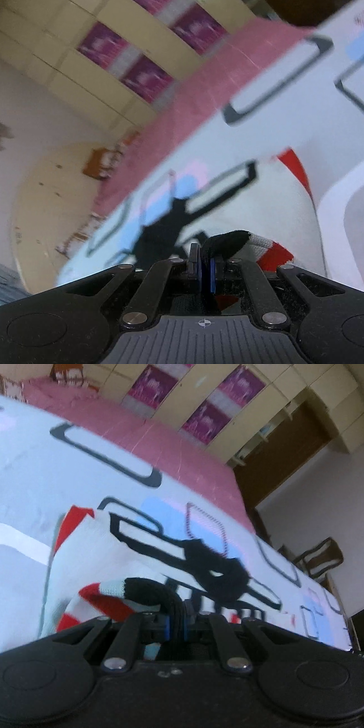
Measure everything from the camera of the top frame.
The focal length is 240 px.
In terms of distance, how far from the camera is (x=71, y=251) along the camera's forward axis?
4.253ft

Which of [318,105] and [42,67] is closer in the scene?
[318,105]

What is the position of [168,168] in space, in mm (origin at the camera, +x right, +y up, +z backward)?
(-30, 29, -537)

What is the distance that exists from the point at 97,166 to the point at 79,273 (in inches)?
56.89

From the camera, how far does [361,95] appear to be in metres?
0.22

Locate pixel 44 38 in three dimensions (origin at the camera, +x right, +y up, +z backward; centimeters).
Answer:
(-150.0, 151.9, -186.6)

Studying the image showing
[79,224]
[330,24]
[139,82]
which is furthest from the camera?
[139,82]

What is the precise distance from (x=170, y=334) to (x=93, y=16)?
2.58 m

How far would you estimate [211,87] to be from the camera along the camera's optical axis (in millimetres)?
1293

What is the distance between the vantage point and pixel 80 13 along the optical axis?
5.800 feet

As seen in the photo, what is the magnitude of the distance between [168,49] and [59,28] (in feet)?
3.96

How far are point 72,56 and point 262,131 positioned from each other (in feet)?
8.09

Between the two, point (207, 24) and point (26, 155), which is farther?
point (207, 24)

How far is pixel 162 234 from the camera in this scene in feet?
1.31

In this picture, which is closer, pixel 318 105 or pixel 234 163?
pixel 318 105

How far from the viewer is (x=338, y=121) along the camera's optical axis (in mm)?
232

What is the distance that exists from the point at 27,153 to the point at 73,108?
963 mm

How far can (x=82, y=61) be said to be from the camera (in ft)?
6.88

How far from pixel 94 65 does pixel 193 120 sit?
1.61 meters

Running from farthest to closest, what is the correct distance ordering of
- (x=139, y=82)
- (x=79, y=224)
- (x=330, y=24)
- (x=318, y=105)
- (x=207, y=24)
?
(x=139, y=82)
(x=207, y=24)
(x=79, y=224)
(x=330, y=24)
(x=318, y=105)

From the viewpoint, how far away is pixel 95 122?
8.341 ft

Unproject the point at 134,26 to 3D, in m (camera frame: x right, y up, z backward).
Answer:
(-0.495, 1.503, -1.924)

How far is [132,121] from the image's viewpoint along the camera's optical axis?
2.56 meters
